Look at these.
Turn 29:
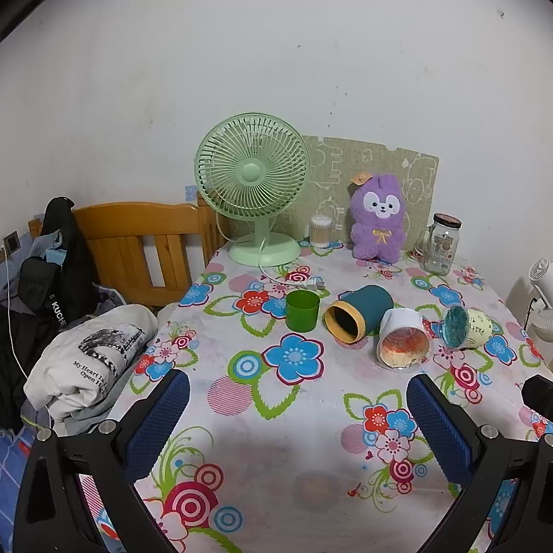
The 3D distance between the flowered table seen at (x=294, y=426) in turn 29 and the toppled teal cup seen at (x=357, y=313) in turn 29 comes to 7 inches.
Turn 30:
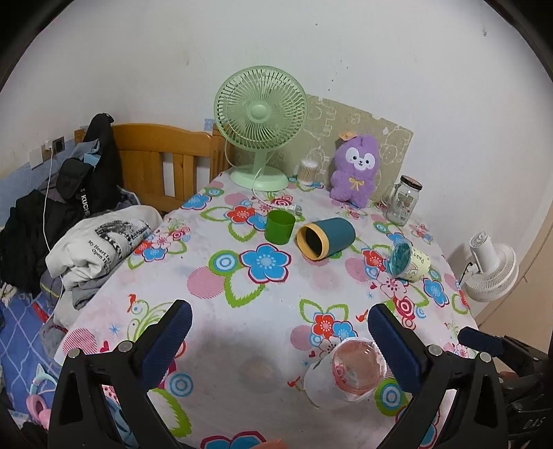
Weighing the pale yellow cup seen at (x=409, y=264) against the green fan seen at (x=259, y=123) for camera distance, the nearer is the pale yellow cup.
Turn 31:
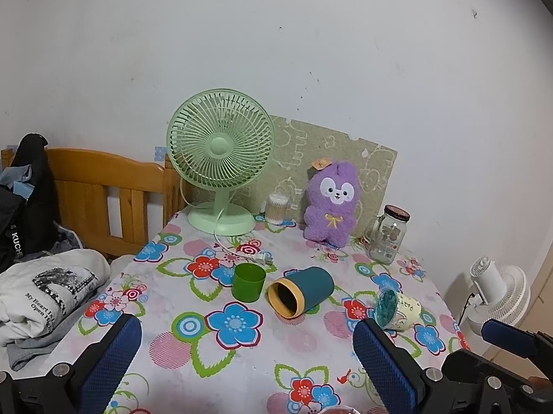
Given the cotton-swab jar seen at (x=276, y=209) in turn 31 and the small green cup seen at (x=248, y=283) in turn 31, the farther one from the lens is the cotton-swab jar.
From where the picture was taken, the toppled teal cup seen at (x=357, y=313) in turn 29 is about 14 inches away.
